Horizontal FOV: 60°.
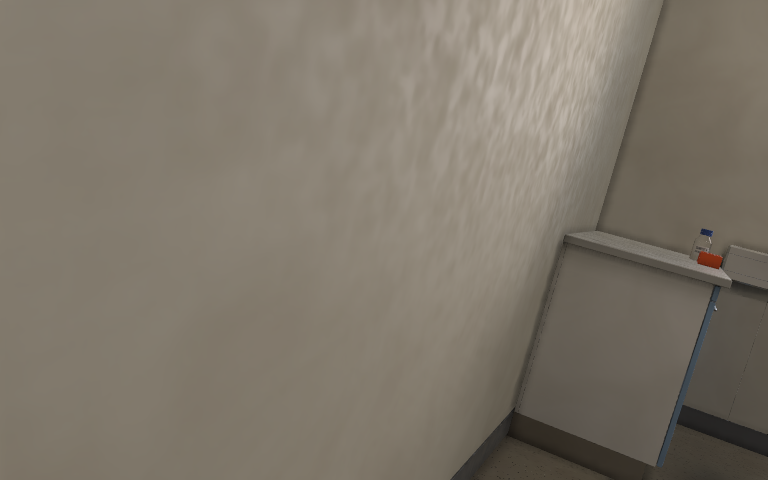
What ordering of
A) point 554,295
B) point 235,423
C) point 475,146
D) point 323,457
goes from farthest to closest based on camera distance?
point 554,295
point 475,146
point 323,457
point 235,423

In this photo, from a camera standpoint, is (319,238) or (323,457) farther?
(323,457)

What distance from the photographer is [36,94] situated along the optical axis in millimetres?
403

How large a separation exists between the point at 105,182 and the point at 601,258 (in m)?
2.15

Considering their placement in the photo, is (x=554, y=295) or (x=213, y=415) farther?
(x=554, y=295)

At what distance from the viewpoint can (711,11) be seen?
3.13m

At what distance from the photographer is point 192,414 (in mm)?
646

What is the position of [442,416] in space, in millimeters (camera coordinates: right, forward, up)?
(138, 1567, -417)

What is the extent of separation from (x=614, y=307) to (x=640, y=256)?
20.5 centimetres

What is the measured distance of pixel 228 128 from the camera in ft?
1.88

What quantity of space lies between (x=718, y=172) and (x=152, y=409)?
314.7 centimetres

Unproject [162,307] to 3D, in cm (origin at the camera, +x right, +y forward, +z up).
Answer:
(-18.8, 56.2, -5.7)

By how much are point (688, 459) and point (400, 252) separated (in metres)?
2.34

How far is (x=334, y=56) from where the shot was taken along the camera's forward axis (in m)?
0.69

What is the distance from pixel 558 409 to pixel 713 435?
3.949ft

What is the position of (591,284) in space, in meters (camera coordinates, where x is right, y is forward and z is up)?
(0.752, 2.402, -0.161)

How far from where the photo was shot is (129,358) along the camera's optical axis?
21.40 inches

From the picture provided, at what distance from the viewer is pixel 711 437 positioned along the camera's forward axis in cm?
315.5

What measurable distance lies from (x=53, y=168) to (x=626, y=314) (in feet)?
7.31

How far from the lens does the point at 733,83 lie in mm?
3101

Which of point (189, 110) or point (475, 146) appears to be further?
point (475, 146)

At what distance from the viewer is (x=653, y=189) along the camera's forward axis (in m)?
3.25

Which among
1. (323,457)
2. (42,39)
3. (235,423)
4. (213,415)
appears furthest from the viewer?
(323,457)
